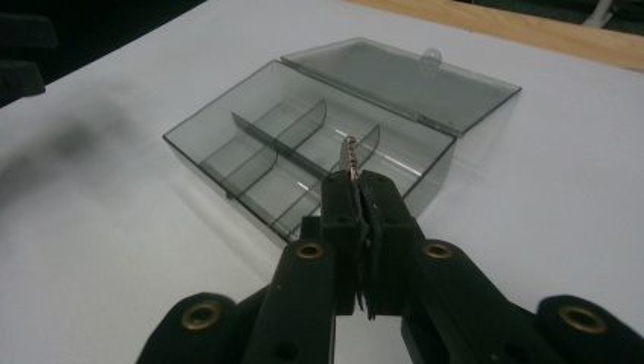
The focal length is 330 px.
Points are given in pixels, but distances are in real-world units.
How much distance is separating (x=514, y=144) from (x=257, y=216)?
0.204 meters

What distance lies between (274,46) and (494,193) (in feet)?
1.001

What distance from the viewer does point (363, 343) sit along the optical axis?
0.612 feet

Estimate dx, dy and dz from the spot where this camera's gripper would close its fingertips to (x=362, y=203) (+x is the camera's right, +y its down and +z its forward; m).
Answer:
(0.002, 0.000, -0.020)

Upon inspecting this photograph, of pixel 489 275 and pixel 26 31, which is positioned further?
pixel 26 31

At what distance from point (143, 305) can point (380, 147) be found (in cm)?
20.8

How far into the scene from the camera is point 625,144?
0.241 m

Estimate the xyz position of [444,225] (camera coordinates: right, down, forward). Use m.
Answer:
(0.083, 0.030, 0.223)

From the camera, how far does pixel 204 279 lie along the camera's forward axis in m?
0.225

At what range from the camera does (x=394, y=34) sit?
381 millimetres

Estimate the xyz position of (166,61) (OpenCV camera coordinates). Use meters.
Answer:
(-0.200, -0.155, 0.424)

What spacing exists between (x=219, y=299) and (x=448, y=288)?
0.042 meters

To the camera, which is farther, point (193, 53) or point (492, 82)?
point (193, 53)

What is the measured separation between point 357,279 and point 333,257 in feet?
0.052

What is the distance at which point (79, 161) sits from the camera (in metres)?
0.323

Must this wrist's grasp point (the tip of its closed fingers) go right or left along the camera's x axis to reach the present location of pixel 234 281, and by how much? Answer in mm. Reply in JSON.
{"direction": "left", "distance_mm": 67}

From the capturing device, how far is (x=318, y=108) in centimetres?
28.5

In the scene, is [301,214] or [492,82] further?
[492,82]

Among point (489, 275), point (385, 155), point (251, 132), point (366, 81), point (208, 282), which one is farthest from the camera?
point (366, 81)

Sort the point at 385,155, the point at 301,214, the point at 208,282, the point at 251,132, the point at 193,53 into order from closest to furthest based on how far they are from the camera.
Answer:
1. the point at 208,282
2. the point at 301,214
3. the point at 385,155
4. the point at 251,132
5. the point at 193,53

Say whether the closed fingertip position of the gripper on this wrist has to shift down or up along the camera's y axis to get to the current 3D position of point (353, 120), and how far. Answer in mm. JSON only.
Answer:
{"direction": "up", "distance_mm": 59}

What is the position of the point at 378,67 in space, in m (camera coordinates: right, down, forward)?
(0.060, -0.120, 0.345)

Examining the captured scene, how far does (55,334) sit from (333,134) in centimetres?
24.7

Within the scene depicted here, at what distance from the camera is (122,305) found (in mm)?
222

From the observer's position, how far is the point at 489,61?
0.323 meters

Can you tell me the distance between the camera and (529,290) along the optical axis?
0.190 metres

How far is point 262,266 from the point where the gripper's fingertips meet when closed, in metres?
0.133
